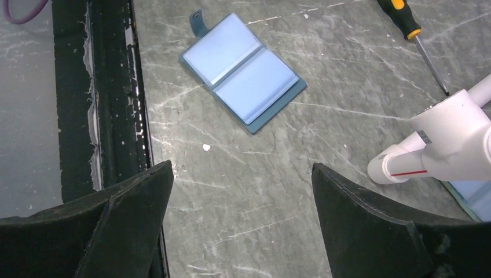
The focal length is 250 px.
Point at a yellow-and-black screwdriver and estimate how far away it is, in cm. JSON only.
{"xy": [399, 14], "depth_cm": 34.8}
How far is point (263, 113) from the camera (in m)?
0.335
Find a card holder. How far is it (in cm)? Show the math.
Pixel: (251, 81)
Edges: (189, 19), (280, 109)
Span in pixels = √((280 - 189)² + (109 - 19)²) = 128 px
Physical span ≈ 17.5 cm
Distance from the camera = focal length × physical span / span in pixels = 250 × 17.5 / 128 = 34.2 cm
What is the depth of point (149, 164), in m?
0.333
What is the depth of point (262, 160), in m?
0.328
